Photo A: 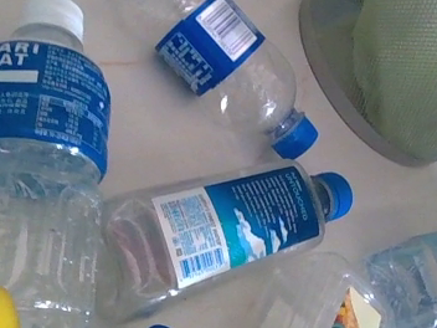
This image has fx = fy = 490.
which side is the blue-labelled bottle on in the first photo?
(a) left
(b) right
(a) left

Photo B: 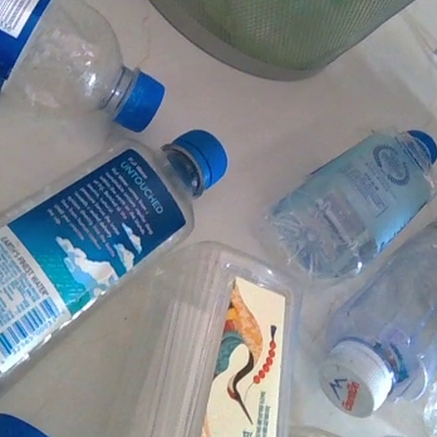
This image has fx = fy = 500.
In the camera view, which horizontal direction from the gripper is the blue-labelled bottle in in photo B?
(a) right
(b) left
(a) right

